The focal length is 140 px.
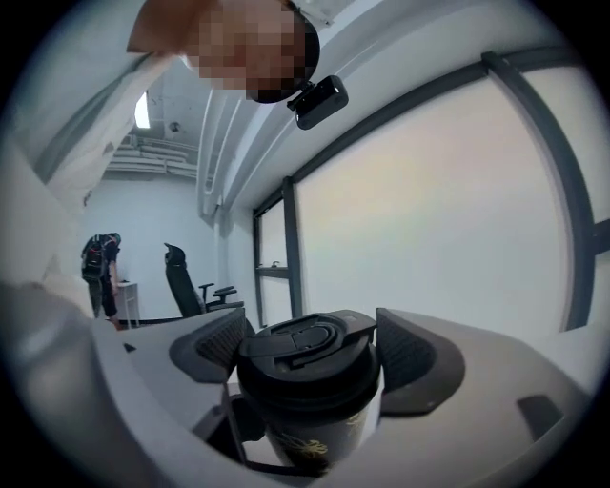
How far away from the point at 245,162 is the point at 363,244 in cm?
138.6

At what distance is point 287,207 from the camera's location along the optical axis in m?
1.310

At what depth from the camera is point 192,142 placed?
64.50 inches

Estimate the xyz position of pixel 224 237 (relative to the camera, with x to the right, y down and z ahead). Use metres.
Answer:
(-1.343, -0.045, 2.180)

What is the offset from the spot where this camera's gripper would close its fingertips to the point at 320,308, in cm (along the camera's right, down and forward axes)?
(11.9, 46.7, 93.0)

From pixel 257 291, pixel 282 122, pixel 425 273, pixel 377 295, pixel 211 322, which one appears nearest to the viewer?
pixel 211 322

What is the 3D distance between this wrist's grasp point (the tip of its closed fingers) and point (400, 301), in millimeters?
731

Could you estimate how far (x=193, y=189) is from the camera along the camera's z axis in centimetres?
216.2

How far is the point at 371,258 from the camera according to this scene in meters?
0.750

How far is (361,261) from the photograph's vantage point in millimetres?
794

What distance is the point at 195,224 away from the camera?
2.143 metres

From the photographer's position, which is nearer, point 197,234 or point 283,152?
point 283,152

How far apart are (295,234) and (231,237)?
130.6 centimetres

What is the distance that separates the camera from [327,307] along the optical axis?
98.2 centimetres

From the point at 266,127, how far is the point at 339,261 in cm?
117.8

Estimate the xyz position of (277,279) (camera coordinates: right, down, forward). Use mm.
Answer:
(-305, 424, 1505)

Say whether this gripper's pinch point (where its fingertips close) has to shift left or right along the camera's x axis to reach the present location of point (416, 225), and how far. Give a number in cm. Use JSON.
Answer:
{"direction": "right", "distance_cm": 51.7}

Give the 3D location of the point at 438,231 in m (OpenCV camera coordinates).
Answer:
(0.573, -0.041, 0.489)

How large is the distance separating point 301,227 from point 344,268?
54.7cm

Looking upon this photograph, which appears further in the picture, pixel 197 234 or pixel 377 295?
pixel 197 234

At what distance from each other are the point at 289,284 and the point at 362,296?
2.136 ft

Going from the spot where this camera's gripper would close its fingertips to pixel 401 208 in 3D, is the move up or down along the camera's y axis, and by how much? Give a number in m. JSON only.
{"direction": "up", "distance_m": 0.213}

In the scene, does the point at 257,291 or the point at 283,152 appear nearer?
the point at 283,152

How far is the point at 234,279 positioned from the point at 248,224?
2.715ft

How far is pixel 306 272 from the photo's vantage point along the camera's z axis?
118.4 cm

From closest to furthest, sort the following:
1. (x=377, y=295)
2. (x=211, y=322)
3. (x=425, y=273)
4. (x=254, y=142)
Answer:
(x=211, y=322) < (x=425, y=273) < (x=377, y=295) < (x=254, y=142)

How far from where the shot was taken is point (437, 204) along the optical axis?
493 millimetres
